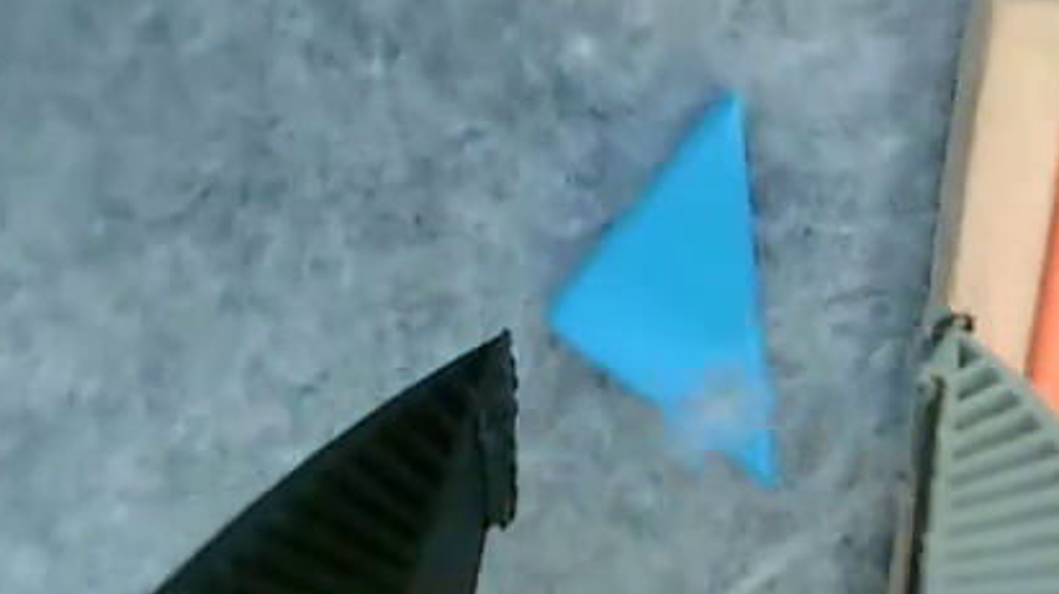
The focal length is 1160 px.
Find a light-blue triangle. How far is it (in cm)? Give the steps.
Position in the image: (659, 307)
Edge pixels: (555, 308), (757, 288)
Span in pixels = √((757 − 555)² + (308 − 288)²) = 203 px
True span ≈ 2.3 cm
Depth = focal length × true span ÷ span in pixels = 1160 × 2.3 ÷ 203 = 13.1 cm
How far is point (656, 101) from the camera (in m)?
0.132
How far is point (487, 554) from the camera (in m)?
0.155
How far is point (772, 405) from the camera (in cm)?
14.5
